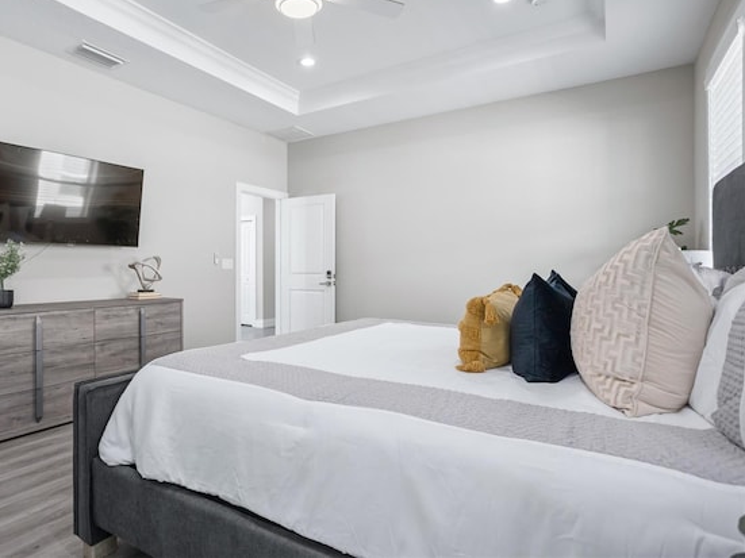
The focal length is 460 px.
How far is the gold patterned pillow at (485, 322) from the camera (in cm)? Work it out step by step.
Endpoints: (499, 286), (483, 372)
Physical size ≈ 31.7 cm
Apparent size = sqrt((499 - 483)^2 + (372 - 286)^2) = 87 px
Distance = focal length * physical size / apparent size = 460 * 31.7 / 87 = 167.6 cm
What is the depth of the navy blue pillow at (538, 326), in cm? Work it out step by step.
Endpoints: (552, 270), (552, 382)
Physical size ≈ 36.3 cm
Apparent size = 382 - 270 = 112 px
Distance = focal length * physical size / apparent size = 460 * 36.3 / 112 = 149.1 cm
